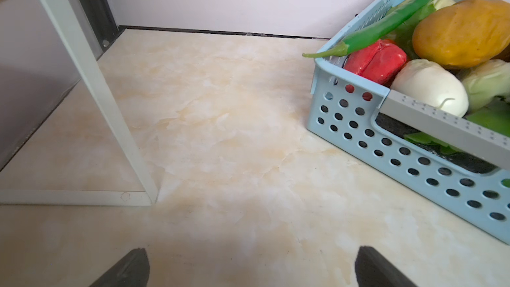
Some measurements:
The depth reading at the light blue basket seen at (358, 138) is 20.5 centimeters.
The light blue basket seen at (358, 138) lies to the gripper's right.
